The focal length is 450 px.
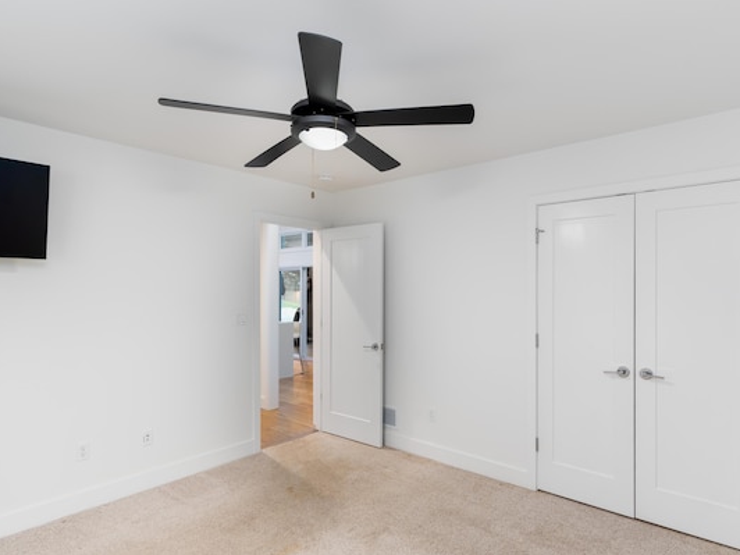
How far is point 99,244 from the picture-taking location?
10.4ft

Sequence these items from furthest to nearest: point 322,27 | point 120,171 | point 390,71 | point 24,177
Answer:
point 120,171, point 24,177, point 390,71, point 322,27

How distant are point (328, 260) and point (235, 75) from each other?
263cm

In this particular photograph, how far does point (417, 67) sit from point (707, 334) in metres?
2.33

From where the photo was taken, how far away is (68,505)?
9.74 ft

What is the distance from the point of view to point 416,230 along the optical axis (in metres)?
4.13

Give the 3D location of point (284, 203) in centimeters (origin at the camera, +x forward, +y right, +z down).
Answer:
(437, -83, -72)

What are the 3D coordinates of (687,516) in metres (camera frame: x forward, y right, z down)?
(2.73, 1.96, 1.47)

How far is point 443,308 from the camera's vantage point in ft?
12.9

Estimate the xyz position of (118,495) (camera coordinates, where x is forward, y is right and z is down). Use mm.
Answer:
(3198, -1785, 1554)

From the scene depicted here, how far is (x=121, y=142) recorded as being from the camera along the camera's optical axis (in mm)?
3245

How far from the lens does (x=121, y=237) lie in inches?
129

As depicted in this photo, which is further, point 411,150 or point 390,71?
point 411,150

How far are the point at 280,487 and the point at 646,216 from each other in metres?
3.20

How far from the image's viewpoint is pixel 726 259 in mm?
2629

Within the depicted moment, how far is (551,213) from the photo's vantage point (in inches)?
130

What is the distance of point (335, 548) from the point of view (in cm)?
257

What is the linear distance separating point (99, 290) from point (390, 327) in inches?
95.3

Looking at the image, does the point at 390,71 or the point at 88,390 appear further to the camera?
the point at 88,390

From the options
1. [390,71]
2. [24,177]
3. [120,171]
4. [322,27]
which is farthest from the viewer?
[120,171]

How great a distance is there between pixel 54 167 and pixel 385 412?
3.30 m

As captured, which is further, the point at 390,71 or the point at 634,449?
the point at 634,449

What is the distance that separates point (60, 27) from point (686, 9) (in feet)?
8.03
